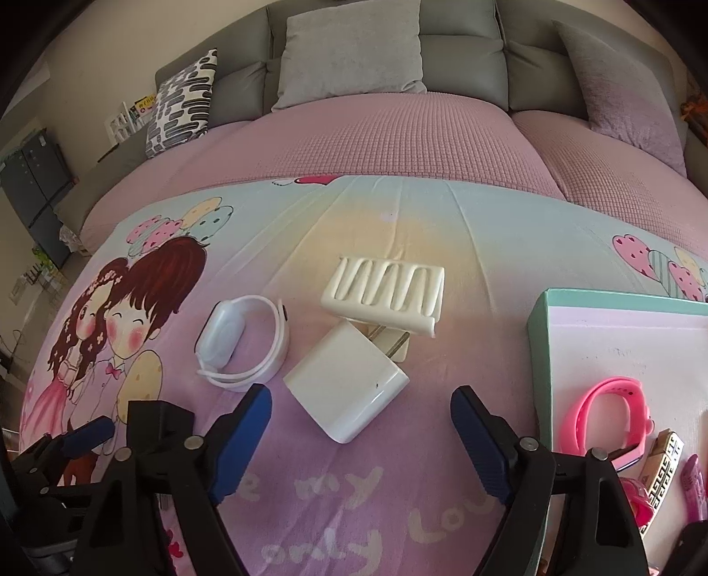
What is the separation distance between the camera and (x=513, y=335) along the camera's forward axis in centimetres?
13.0

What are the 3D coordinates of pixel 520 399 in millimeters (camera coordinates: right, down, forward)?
(82, 53, 109)

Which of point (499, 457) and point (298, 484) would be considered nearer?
point (499, 457)

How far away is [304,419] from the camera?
125 millimetres

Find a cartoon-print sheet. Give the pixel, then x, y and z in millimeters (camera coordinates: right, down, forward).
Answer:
(398,221), at (34, -51, 203)

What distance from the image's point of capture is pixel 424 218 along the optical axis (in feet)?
0.659

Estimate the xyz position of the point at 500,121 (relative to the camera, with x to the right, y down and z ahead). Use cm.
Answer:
(27.5, -32.8, 39.7)

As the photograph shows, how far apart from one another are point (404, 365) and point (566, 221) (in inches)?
7.65

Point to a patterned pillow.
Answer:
(185, 102)

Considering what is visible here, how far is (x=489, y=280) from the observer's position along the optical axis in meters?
0.155

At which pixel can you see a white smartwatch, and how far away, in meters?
[240,343], 0.159 meters

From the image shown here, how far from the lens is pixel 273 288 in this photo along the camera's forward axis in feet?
0.593

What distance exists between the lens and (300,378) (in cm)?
11.3

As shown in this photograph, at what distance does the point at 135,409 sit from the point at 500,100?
3.014 feet

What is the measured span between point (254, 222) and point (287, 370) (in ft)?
0.512

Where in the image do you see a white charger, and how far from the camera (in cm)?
(347,381), 10.8 cm

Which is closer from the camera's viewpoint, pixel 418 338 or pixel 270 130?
pixel 418 338

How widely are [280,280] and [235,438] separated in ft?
0.404

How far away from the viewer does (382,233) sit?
0.196 meters

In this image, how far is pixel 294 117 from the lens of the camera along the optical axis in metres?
0.496

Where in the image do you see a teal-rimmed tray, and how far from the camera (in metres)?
[537, 354], 0.108 metres

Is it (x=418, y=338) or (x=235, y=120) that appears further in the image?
(x=235, y=120)

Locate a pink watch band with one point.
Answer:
[613,414]
